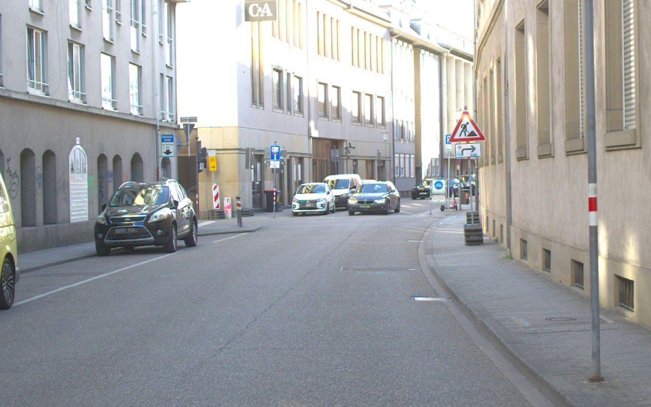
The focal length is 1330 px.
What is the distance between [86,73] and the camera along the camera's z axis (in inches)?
1363

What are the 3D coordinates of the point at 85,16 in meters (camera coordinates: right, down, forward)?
(-6.24, -4.83, 34.54)

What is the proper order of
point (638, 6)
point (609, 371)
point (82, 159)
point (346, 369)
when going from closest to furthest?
point (609, 371)
point (346, 369)
point (638, 6)
point (82, 159)

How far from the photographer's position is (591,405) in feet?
28.9

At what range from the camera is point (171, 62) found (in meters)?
44.4

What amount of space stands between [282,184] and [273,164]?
5.27 ft

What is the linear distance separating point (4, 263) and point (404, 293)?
571cm

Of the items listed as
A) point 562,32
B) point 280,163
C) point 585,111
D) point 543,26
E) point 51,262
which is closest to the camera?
point 585,111

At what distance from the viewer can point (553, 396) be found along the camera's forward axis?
9.72 meters

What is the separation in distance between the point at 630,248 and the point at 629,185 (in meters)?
0.67

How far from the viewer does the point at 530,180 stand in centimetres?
2266

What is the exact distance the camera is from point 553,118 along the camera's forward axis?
64.8 feet

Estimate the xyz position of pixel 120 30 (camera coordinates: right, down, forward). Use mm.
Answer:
(-5897, -4929, 38153)

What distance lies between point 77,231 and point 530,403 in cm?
2486

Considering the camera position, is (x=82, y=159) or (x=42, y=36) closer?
(x=42, y=36)

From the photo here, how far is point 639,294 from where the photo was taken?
45.6 ft

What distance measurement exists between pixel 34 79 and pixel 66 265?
16.8 feet

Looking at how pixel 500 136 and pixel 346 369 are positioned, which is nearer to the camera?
pixel 346 369

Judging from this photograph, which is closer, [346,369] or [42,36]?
[346,369]

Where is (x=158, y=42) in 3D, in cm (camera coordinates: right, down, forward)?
(-541, -517, 4295)

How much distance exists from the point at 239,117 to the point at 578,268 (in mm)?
42725

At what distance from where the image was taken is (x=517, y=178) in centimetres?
2732

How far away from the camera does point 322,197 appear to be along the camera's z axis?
60.8 metres
